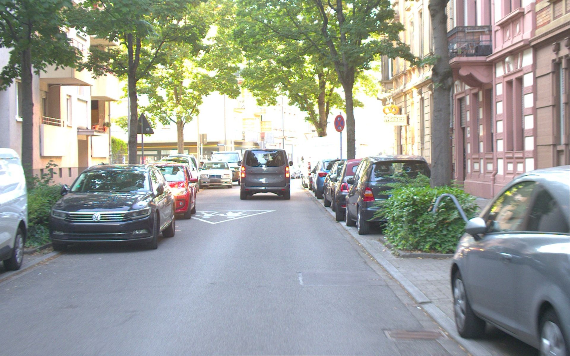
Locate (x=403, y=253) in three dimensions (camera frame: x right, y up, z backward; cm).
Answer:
(192, -126, -1616)

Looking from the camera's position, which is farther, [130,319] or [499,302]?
[130,319]

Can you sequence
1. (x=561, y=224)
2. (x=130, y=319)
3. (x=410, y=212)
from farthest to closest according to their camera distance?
1. (x=410, y=212)
2. (x=130, y=319)
3. (x=561, y=224)

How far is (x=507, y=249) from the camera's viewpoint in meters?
7.45

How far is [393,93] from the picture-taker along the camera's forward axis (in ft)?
178

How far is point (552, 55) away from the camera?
79.7 ft

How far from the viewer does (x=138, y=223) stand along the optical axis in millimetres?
17223

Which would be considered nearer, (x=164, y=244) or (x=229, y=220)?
(x=164, y=244)

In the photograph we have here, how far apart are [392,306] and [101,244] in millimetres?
7205

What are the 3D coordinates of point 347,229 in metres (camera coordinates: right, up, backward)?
(1.46, -1.24, -23.08)

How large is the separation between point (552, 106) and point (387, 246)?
325 inches

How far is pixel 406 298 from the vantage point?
1173cm

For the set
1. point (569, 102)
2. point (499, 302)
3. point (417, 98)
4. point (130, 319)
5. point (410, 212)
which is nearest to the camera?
point (499, 302)

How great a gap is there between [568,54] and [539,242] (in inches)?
673

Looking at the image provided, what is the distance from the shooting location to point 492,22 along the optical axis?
30928 mm

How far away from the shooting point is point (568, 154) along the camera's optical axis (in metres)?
23.3

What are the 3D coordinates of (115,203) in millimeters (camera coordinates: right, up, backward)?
(-2843, -493, -17255)

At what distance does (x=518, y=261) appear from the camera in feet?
23.4

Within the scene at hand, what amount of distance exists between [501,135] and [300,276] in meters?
18.4

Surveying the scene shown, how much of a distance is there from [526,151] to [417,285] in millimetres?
14917

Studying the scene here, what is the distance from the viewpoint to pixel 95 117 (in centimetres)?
4651

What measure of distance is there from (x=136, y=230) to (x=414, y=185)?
5.08m

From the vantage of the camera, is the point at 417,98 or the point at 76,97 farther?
the point at 417,98
